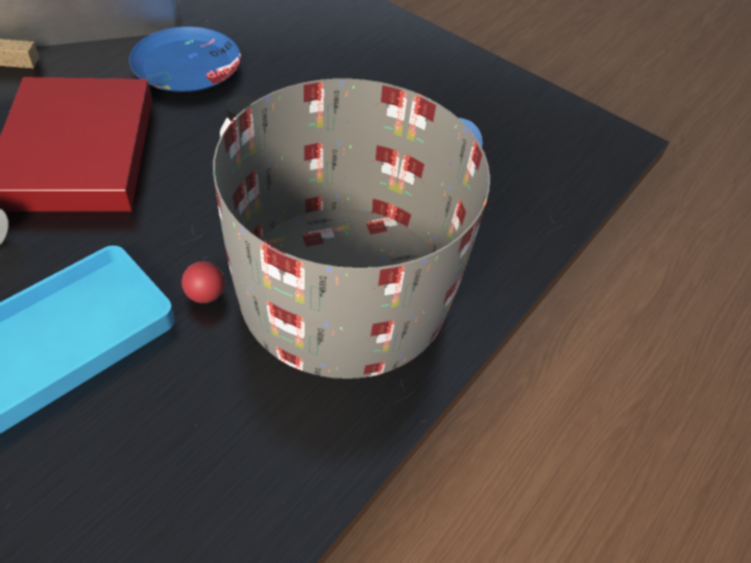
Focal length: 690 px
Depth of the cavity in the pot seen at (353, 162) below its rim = 6 inches
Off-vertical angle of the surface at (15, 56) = 1 deg
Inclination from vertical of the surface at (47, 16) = 0 deg
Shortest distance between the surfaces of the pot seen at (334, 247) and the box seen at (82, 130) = 6 inches
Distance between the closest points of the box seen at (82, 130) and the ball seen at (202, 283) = 5 inches
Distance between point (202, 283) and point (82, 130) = 10 inches
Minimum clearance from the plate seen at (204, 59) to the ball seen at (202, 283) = 11 inches
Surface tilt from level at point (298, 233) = 0 deg
